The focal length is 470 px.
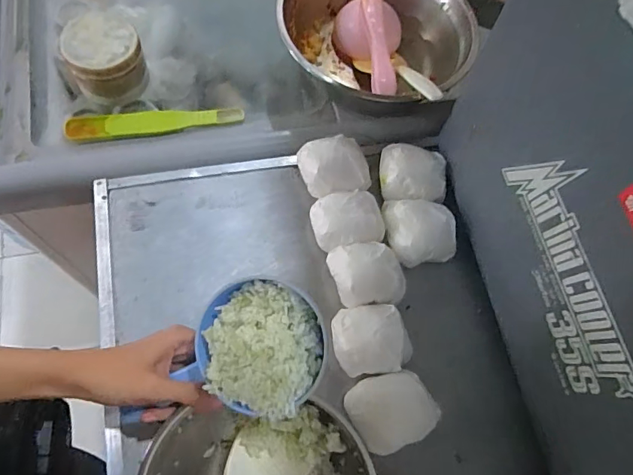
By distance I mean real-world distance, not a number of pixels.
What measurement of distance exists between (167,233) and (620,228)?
1.450 ft

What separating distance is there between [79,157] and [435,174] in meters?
0.43

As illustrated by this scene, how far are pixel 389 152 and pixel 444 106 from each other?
111 mm

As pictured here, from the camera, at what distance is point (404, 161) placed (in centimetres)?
54.4

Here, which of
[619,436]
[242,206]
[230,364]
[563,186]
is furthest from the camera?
[242,206]

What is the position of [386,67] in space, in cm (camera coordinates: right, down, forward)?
(8.6, -20.8, 57.2)

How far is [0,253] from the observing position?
52.60 inches

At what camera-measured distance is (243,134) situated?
0.60 m

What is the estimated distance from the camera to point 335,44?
2.181 ft

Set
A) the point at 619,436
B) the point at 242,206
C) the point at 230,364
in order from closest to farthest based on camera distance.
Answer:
the point at 230,364 < the point at 619,436 < the point at 242,206

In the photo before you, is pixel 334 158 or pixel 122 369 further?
pixel 334 158

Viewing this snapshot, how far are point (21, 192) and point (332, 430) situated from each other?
1.457 ft

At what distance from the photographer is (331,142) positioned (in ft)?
1.82

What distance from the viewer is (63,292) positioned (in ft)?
4.59

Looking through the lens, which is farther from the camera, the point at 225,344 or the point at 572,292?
the point at 572,292

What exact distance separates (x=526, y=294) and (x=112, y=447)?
44.9cm

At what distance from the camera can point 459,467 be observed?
0.49 meters

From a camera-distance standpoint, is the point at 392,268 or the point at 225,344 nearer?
the point at 225,344

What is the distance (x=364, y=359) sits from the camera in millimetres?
460

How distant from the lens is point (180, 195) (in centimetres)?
55.5

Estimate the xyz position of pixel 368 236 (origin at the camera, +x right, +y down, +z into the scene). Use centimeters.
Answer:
(5.8, -0.2, 51.9)

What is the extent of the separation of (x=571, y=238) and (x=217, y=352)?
285 mm

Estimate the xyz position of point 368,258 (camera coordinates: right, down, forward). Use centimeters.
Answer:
(5.5, 2.3, 49.6)
